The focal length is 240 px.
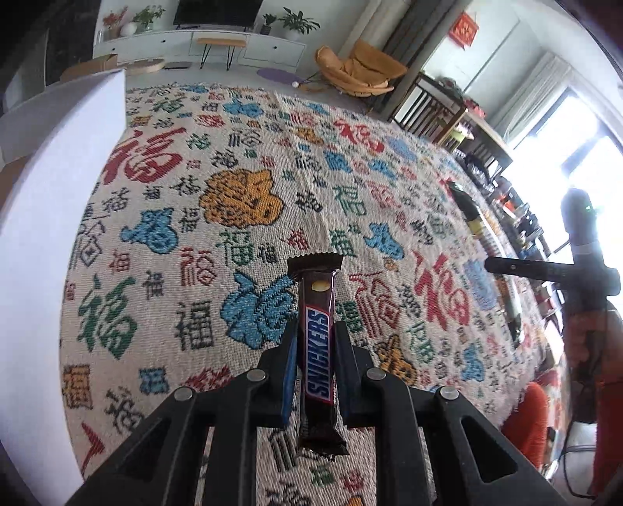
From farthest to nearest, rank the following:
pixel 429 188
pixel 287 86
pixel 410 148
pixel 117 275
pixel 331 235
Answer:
pixel 287 86 > pixel 410 148 > pixel 429 188 > pixel 331 235 > pixel 117 275

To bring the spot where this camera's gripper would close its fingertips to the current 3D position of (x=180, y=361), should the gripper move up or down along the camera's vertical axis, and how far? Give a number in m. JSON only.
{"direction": "down", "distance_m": 0.033}

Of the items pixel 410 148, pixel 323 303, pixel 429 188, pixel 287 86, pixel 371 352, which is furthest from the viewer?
pixel 287 86

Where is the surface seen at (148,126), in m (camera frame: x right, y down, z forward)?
(-0.244, -0.207, 0.241)

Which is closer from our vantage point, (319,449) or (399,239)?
(319,449)

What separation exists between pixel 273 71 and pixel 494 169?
271.1cm

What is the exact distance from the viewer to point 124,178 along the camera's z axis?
192 mm

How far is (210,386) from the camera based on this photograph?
14.7 centimetres

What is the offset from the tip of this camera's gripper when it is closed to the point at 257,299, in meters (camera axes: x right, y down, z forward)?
(-0.047, -0.009, 0.063)

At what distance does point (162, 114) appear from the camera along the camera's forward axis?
264 millimetres

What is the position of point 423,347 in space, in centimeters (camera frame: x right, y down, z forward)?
(11.8, 8.6, 23.2)

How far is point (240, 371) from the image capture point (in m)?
0.16

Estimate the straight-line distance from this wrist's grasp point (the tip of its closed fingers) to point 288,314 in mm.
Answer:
71

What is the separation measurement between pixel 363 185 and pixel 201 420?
33.8 centimetres

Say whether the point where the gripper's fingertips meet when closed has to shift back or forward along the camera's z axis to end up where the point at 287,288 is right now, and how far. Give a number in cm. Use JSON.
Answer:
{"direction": "forward", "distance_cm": 7.8}

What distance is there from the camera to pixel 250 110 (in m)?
0.34

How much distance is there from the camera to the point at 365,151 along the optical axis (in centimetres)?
39.6

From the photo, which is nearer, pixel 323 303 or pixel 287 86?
pixel 323 303

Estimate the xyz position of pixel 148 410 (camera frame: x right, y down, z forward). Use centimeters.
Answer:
(-11.8, 10.2, 11.8)

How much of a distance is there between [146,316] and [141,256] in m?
0.06

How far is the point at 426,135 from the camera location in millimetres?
1727

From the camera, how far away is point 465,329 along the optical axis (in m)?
0.28

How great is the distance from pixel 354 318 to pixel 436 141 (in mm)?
2005

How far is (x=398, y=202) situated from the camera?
1.141 ft

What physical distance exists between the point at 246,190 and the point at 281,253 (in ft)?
0.28

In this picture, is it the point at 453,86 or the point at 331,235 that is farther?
the point at 453,86

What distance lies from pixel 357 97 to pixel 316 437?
2.71m
